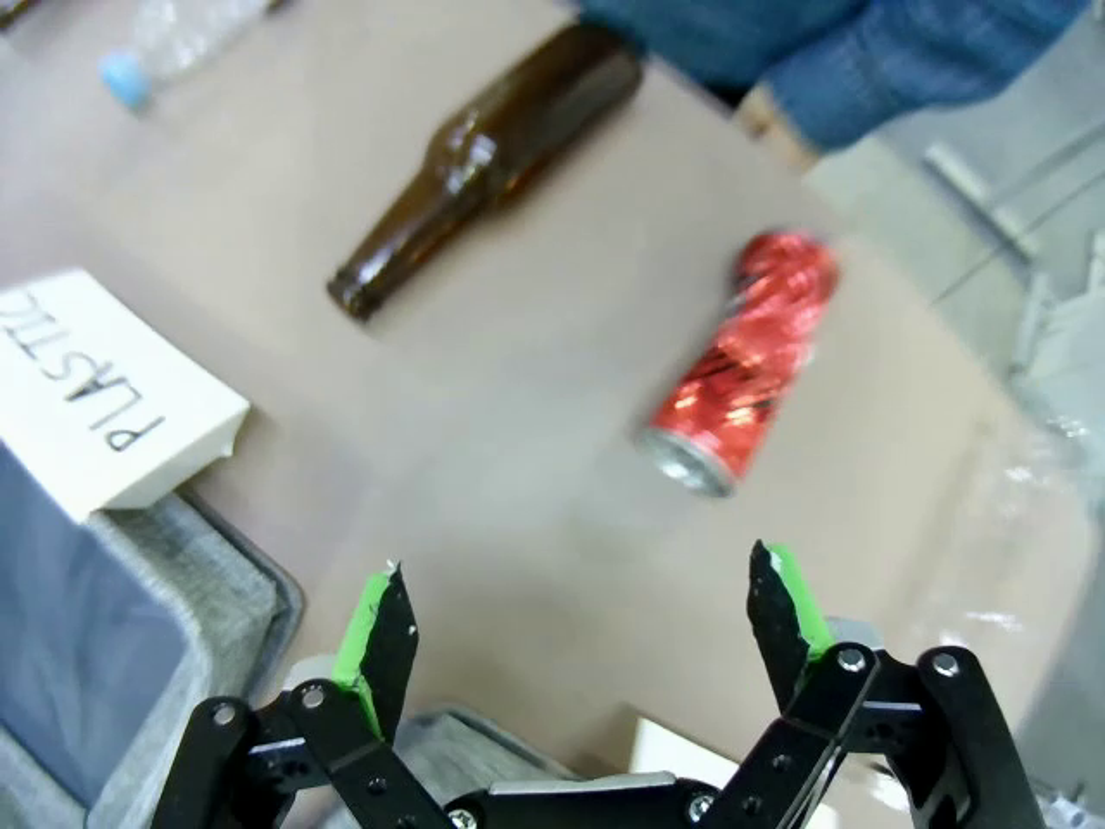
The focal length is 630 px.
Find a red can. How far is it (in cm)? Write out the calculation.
Pixel: (739, 361)
Endpoints: (711, 341), (790, 385)
Apparent size = √((790 - 711)² + (385 - 341)²) = 90 px
Actual size ≈ 4.2 cm
Distance = focal length × actual size / apparent size = 630 × 4.2 / 90 = 29.4 cm
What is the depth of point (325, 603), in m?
0.26
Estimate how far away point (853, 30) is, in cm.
32.7
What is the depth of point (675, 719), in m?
0.28
